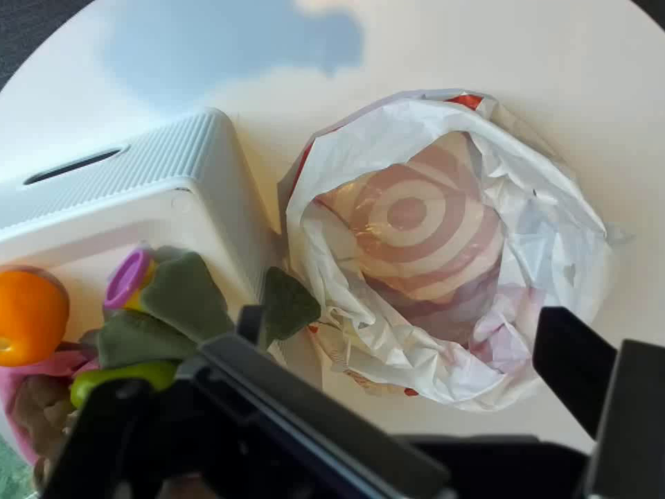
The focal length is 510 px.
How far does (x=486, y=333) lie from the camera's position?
56.0 centimetres

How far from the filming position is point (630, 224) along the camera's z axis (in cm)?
61.0

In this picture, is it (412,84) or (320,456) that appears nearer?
(320,456)

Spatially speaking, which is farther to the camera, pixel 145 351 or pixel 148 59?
pixel 148 59

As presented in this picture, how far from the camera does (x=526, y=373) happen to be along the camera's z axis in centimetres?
49.2

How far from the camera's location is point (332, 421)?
3.46 inches

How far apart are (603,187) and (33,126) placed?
60.6cm

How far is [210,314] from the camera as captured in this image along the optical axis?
0.384 meters

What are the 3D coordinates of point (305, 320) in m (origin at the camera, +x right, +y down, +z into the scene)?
(-0.025, 0.064, 0.455)

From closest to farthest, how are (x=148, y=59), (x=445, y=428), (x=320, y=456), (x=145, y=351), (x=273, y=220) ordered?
(x=320, y=456)
(x=145, y=351)
(x=148, y=59)
(x=273, y=220)
(x=445, y=428)

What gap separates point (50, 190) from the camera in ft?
1.409

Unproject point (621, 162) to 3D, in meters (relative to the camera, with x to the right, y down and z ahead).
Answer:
(0.310, -0.094, 0.567)

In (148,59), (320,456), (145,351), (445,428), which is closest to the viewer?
(320,456)

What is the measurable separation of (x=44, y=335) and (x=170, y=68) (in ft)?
0.876

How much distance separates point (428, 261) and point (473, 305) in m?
0.082

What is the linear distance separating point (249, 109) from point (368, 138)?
0.124 meters

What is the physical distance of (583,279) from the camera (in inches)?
17.84

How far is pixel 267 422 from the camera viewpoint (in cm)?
8.9

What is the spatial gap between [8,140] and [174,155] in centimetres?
21.3

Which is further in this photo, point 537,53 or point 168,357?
point 537,53

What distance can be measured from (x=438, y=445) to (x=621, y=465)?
29 millimetres

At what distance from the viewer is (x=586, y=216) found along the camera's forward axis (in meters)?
0.420

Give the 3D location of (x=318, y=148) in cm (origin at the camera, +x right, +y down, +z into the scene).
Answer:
(-1.4, -10.0, 50.6)
